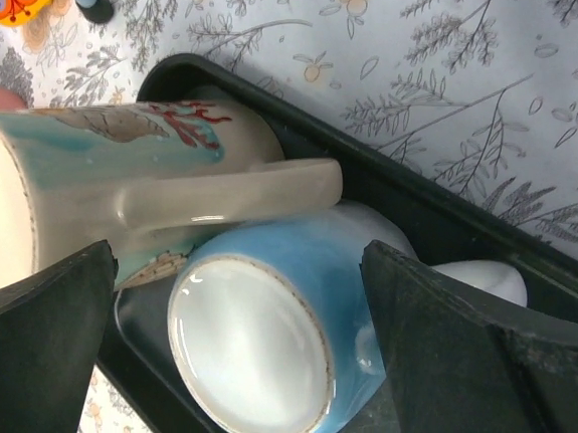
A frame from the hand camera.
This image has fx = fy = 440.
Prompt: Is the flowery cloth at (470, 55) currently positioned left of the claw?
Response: no

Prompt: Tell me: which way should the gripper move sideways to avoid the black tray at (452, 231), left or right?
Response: left

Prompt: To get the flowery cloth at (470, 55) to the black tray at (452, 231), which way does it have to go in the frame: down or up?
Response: down

